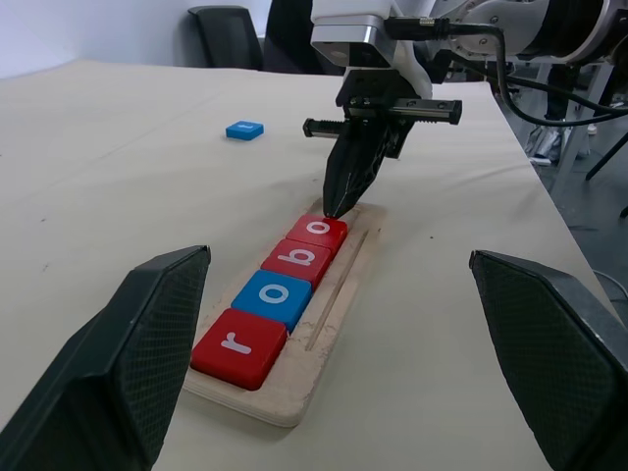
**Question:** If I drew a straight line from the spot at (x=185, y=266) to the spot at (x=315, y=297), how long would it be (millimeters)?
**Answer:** 102

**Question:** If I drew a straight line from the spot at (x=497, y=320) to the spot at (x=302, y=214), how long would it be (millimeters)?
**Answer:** 164

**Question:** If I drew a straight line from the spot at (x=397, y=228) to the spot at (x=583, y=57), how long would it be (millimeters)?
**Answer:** 185

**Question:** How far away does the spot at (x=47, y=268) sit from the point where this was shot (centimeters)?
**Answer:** 20.9

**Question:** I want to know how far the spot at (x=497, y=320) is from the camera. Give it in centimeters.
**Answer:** 8.8

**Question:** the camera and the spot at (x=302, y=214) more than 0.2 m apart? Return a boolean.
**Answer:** true

